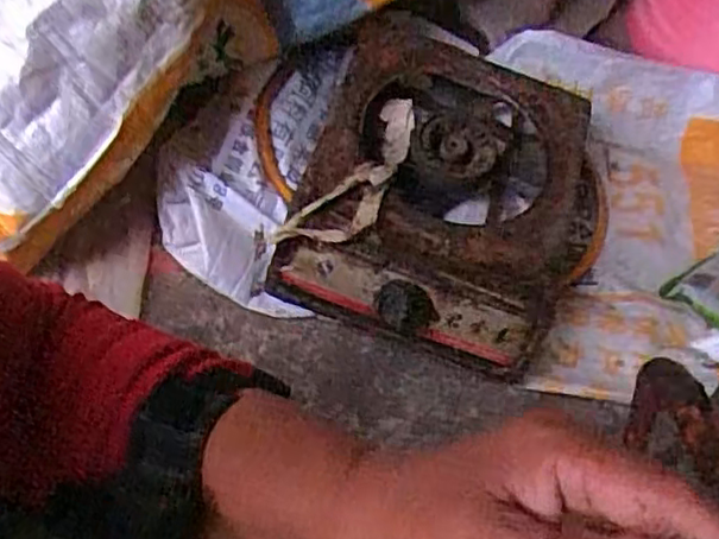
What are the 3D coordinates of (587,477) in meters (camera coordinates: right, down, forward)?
(0.066, 0.061, 0.229)

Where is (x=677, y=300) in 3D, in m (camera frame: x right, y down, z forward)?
(0.378, 0.037, 0.942)

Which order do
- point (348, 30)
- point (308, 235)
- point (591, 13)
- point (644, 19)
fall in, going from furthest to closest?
point (591, 13) → point (644, 19) → point (348, 30) → point (308, 235)

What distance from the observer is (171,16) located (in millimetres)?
705

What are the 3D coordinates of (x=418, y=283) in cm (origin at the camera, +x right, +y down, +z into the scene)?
(6.1, 1.4, 80.4)

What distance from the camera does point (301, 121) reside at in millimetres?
978

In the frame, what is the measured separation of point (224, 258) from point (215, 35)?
0.283m

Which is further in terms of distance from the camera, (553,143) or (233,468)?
(553,143)

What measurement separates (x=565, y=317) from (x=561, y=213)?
15.9 centimetres

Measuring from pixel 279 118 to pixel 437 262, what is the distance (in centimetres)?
31.0

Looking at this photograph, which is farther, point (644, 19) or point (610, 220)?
point (644, 19)

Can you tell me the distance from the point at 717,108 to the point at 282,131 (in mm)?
606

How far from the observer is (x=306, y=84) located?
95.7 cm

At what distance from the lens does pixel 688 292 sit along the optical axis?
939mm

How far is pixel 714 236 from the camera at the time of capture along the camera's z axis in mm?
1053

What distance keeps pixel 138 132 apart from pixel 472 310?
15.25 inches

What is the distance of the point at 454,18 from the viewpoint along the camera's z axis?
104.2 cm

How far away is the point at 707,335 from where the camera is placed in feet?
2.991

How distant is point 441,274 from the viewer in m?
0.803

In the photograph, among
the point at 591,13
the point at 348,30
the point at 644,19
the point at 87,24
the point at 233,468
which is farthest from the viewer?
the point at 591,13

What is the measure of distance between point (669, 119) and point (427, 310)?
0.531m

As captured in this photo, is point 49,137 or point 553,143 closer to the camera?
point 49,137

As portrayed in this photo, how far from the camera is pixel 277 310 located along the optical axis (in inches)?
33.54
